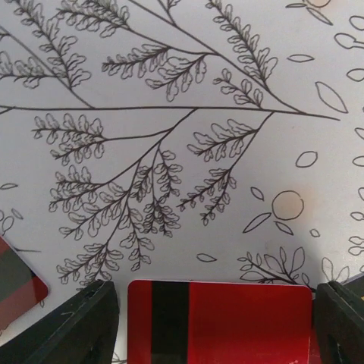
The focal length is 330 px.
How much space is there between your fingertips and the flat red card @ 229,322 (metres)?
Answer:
0.009 metres
